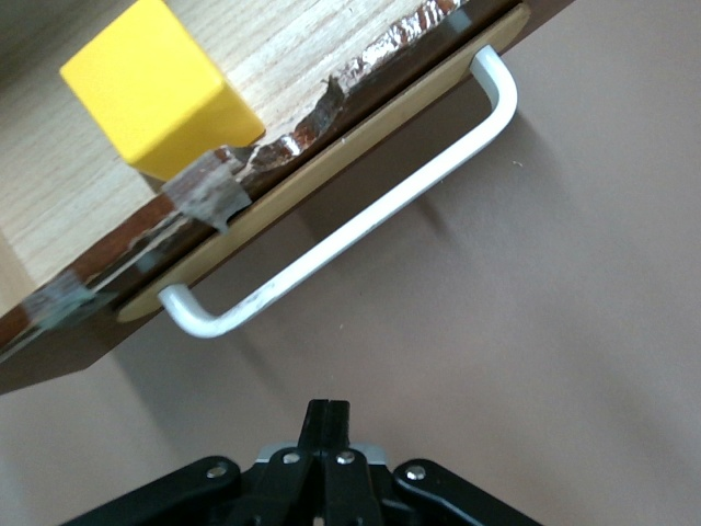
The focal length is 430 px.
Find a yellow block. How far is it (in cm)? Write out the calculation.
Location: (157, 95)
Edges: (110, 139), (209, 60)
Apparent size = √((209 - 110)² + (139 - 60)²) = 127 px
Actual size ≈ 5.0 cm
Distance from the camera = focal length · actual size / apparent size = 430 · 5.0 / 127 = 16.9 cm
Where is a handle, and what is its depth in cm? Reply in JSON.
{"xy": [487, 68], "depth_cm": 16.3}
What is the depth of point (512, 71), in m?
0.310
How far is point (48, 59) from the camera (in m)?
0.224
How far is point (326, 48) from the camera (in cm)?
20.8
